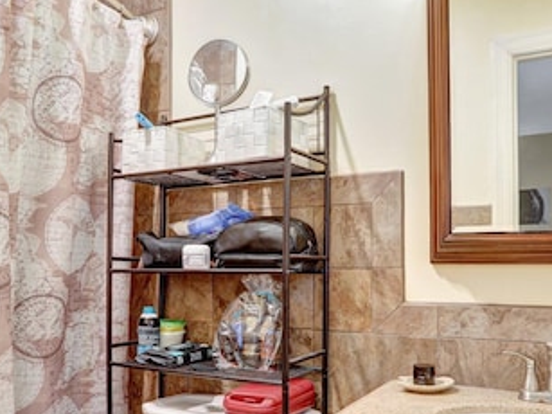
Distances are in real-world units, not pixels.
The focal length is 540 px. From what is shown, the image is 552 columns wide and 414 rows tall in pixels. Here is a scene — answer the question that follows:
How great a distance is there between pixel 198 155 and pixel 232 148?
24cm

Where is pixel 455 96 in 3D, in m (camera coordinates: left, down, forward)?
(-0.47, -0.28, 1.44)

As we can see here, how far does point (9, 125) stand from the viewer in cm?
149

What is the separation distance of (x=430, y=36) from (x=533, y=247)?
23.8 inches

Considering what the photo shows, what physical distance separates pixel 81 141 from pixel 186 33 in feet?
1.71

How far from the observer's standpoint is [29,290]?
154 cm

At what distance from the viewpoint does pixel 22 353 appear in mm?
1499

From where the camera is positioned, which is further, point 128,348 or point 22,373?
point 128,348

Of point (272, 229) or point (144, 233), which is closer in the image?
point (272, 229)

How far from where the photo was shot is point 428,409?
3.74 feet

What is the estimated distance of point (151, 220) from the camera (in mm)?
1899

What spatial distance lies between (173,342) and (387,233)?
2.37 feet

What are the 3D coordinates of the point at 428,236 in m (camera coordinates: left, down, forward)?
(-0.41, 0.08, 1.44)

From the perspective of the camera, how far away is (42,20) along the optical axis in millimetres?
1648

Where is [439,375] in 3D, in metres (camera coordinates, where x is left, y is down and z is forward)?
(-0.42, 0.44, 1.37)

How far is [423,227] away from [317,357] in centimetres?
47

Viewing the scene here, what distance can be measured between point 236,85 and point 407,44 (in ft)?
1.75

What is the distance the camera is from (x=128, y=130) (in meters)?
1.72

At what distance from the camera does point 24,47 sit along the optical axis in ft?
5.15

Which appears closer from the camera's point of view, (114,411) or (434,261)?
(434,261)

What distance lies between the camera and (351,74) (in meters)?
1.59
